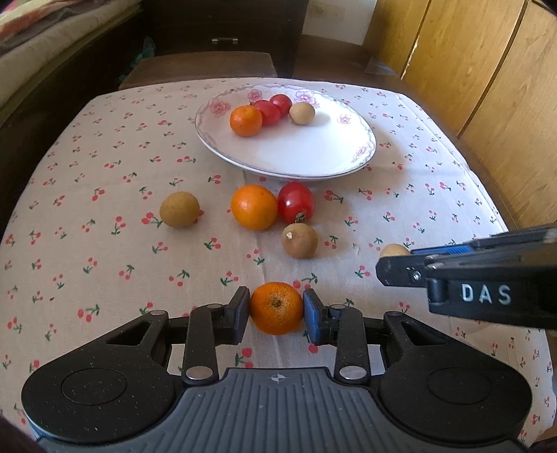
If you packed items into a bag while scanning the picture left to right, would the longan go in after the red tomato at <296, 202>?
[A] no
[B] yes
Answer: A
If the image is cropped to the columns between its right edge and the red tomato at <296, 202>'s center, is the longan's center inside the crop?
[A] no
[B] yes
Answer: A
